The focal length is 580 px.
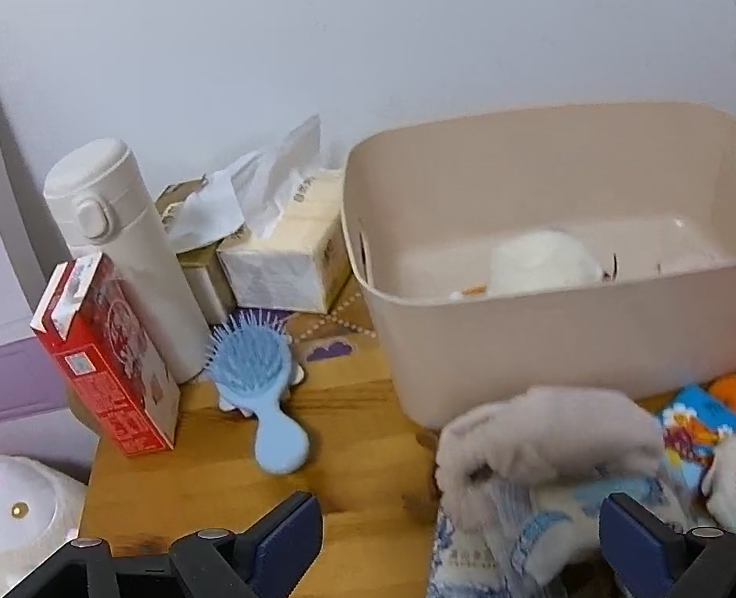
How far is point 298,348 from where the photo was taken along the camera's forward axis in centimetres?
43.0

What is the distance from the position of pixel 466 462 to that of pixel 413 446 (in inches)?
4.30

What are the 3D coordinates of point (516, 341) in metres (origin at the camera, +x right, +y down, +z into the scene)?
(0.072, 0.020, 0.275)

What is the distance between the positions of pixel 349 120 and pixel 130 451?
1.090ft

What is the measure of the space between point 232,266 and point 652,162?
1.131 ft

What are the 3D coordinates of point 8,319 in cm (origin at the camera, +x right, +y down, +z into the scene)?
(-35.4, 0.9, 49.2)

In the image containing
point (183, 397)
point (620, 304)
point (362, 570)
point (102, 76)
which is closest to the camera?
point (620, 304)

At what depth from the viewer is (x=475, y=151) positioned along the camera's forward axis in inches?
16.64

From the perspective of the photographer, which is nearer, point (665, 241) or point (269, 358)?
point (269, 358)

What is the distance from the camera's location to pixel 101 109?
483mm

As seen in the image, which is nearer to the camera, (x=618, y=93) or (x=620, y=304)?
(x=620, y=304)

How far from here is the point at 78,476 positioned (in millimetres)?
600

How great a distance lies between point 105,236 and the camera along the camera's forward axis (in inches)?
13.04

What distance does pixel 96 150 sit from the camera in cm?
33.2

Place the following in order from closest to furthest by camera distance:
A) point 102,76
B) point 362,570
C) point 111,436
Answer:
point 362,570
point 111,436
point 102,76

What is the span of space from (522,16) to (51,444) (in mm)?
640

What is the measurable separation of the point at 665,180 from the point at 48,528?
2.009 feet

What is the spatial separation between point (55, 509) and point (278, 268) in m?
0.306

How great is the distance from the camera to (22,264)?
485mm

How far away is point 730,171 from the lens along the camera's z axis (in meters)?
0.391

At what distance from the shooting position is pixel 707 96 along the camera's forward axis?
1.612 ft

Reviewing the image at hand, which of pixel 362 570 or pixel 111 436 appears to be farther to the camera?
pixel 111 436

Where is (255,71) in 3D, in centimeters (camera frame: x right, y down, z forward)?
(-10.3, -19.8, 47.7)
